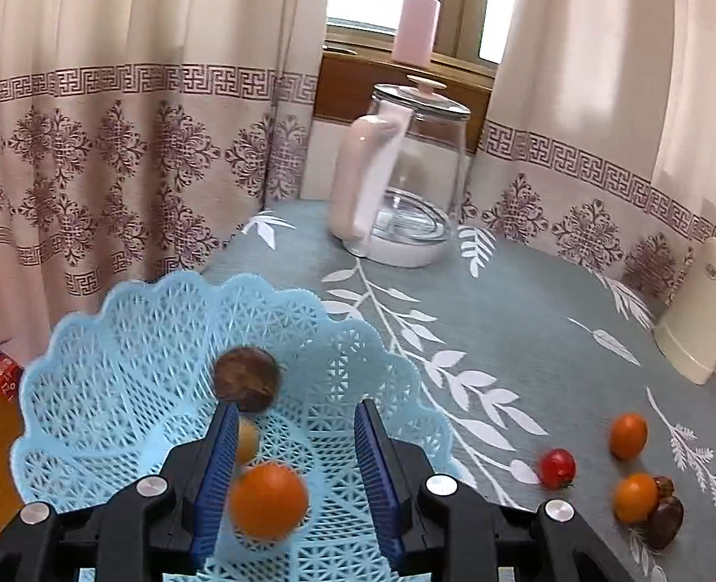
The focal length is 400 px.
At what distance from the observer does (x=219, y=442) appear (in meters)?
0.093

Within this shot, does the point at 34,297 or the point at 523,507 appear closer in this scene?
the point at 523,507

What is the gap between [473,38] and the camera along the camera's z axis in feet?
2.091

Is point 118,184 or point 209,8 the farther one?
point 118,184

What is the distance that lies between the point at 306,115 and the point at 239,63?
137 mm

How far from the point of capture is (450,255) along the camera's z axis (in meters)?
0.505

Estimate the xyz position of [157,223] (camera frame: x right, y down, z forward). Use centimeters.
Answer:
(-36.4, -12.9, 66.0)

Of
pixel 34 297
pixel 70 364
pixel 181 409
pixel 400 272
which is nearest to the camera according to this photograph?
pixel 70 364

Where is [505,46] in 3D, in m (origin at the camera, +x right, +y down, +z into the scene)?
(0.229, -0.353, 0.475)

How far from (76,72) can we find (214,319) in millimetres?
576

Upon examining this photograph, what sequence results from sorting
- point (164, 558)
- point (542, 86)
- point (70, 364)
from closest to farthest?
point (164, 558) → point (70, 364) → point (542, 86)

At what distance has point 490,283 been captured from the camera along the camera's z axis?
0.465 meters

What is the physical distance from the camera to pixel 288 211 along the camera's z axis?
20.30 inches

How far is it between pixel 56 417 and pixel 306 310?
0.167m

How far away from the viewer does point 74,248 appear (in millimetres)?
614

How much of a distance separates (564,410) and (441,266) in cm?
22.9

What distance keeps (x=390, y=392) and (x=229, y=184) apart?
489 mm

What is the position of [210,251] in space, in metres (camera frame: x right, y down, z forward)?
(-0.256, -0.072, 0.663)

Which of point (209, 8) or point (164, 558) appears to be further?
point (209, 8)

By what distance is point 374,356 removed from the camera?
0.807 ft

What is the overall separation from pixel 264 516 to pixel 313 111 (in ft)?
1.936

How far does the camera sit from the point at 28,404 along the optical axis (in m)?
0.127

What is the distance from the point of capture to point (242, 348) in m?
0.239
